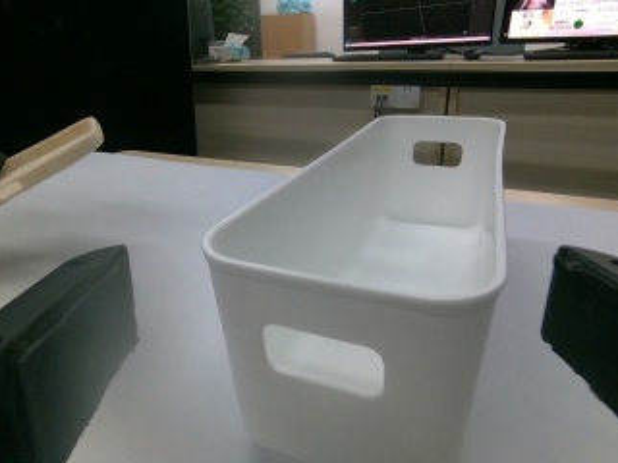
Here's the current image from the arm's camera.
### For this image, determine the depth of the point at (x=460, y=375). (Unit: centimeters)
12.4 cm

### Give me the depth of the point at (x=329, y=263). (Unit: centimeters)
27.9 cm

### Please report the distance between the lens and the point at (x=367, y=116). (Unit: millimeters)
1544 mm

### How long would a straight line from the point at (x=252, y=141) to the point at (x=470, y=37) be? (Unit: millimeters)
950 mm

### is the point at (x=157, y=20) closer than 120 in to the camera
yes

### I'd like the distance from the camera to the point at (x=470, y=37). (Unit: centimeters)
160.9 cm

